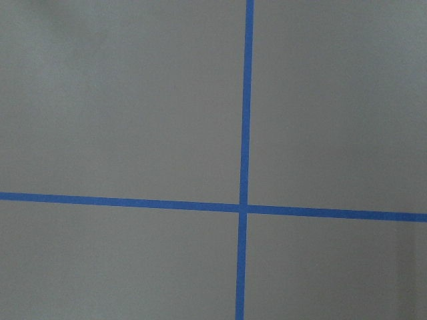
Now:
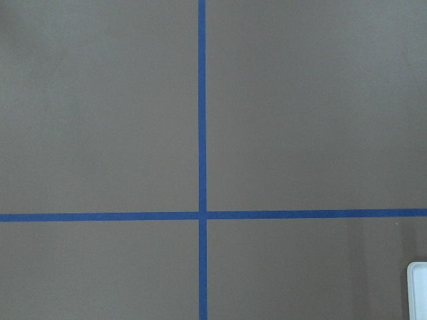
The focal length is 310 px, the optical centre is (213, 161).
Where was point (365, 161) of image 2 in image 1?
[422, 161]
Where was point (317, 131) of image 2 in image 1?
[370, 126]
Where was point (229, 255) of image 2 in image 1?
[269, 252]
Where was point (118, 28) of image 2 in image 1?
[163, 8]
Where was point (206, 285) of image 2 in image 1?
[243, 281]
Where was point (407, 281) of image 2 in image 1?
out of view
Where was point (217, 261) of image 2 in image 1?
[256, 257]
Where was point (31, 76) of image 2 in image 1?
[72, 55]
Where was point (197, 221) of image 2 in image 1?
[237, 213]
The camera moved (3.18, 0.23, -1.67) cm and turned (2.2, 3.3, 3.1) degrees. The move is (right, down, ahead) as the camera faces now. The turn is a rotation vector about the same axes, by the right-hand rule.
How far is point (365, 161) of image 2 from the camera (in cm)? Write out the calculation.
In image 1: (422, 161)
Lens distortion: small
Corrected for the turn = (422, 161) rotated by (-2.2, -3.3, -3.1) degrees = (397, 162)
Shift in x = 397 − 365 = 32 px
Pixels from centre = 397 − 213 = 184 px
Depth = (focal length × move right − pixels from centre × move ahead) / shift = (310 × 3.18 − 184 × (-1.67)) / 32 = (985.8 − (-307.28)) / 32 = 1293.08 / 32 = 40.4 cm
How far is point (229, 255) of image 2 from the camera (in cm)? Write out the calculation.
In image 1: (269, 252)
Lens distortion: small
Corrected for the turn = (269, 252) rotated by (-2.2, -3.3, -3.1) degrees = (256, 261)
Shift in x = 256 − 229 = 27 px
Pixels from centre = 256 − 213 = 43 px
Depth = (focal length × move right − pixels from centre × move ahead) / shift = (310 × 3.18 − 43 × (-1.67)) / 27 = (985.8 − (-71.81)) / 27 = 1057.61 / 27 = 39.2 cm
